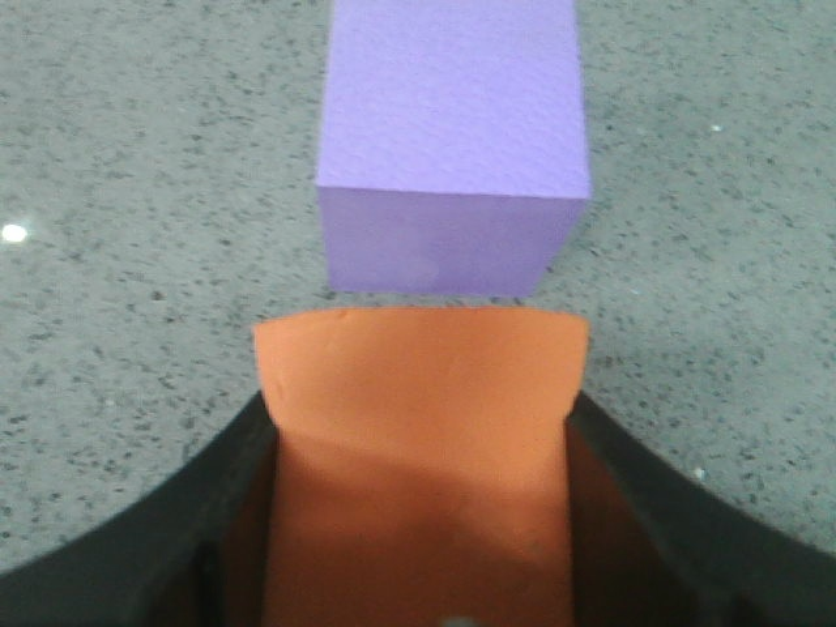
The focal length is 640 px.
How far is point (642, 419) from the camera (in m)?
0.18
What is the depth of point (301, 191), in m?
0.20
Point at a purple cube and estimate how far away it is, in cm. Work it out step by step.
Location: (453, 173)
Opposite edges: (320, 148), (585, 148)
Apparent span = 585 − 320 = 265 px
Physical span ≈ 5.9 cm
Depth = focal length × physical span ÷ apparent span = 640 × 5.9 ÷ 265 = 14.2 cm
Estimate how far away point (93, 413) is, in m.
0.17
